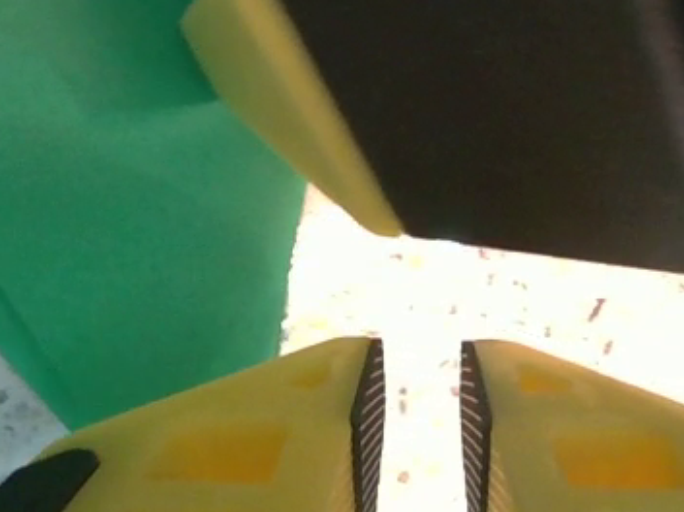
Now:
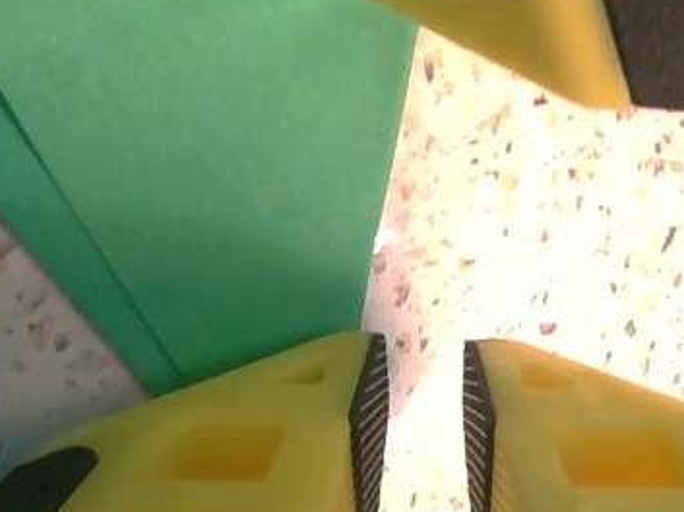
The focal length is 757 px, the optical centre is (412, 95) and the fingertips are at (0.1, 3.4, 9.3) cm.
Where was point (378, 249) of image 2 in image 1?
[284, 320]
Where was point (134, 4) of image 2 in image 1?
[54, 139]
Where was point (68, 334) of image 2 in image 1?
[7, 391]
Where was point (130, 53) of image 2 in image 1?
[54, 177]
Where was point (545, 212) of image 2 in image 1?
[453, 288]
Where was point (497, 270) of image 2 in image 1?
[405, 340]
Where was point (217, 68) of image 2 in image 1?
[131, 180]
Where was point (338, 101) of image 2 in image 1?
[240, 202]
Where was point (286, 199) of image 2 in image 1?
[195, 281]
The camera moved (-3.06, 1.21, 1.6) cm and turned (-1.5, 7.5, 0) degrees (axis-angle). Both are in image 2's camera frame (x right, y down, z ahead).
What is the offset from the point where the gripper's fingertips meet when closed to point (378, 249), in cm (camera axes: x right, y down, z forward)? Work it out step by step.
In image 1: (284, 320)
Lens distortion: small
With the camera's turn undone = (284, 320) rotated by (1.5, -7.5, 0) degrees = (181, 305)
Disparity in x = 181 - 378 = -197 px
Pixels from centre = 181 - 412 = -231 px
Depth = (focal length * move right - pixels from centre * move ahead) / disparity = (757 * (-3.06) - (-231) * 1.6) / (-197) = (-2316.42 - (-369.6)) / (-197) = -1946.82 / (-197) = 9.9 cm
Right of the camera = (x - centre x) * depth / focal length = (378 - 412) * 9.9 / 757 = -0.4 cm
Down from the camera = (y - centre y) * depth / focal length = (249 - 95) * 9.9 / 757 = 2.0 cm
Offset = (right, down, depth) - fingertips = (-0.4, 2.0, 9.9) - (0.1, 3.4, 9.3) = (-0.5, -1.4, 0.6) cm
Between the fingers? maybe
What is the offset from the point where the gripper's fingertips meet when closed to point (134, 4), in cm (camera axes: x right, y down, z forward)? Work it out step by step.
In image 1: (54, 139)
Lens distortion: small
With the camera's turn undone = (54, 139) rotated by (1.5, -7.5, 0) degrees = (-75, 122)
Disparity in x = -75 - 134 = -209 px
Pixels from centre = -75 - 412 = -487 px
Depth = (focal length * move right - pixels from centre * move ahead) / disparity = (757 * (-3.06) - (-487) * 1.6) / (-209) = (-2316.42 - (-779.2)) / (-209) = -1537.22 / (-209) = 7.4 cm
Right of the camera = (x - centre x) * depth / focal length = (134 - 412) * 7.4 / 757 = -2.7 cm
Down from the camera = (y - centre y) * depth / focal length = (4 - 95) * 7.4 / 757 = -0.9 cm
Offset = (right, down, depth) - fingertips = (-2.7, -0.9, 7.4) - (0.1, 3.4, 9.3) = (-2.8, -4.3, -1.9) cm
Between the fingers? no
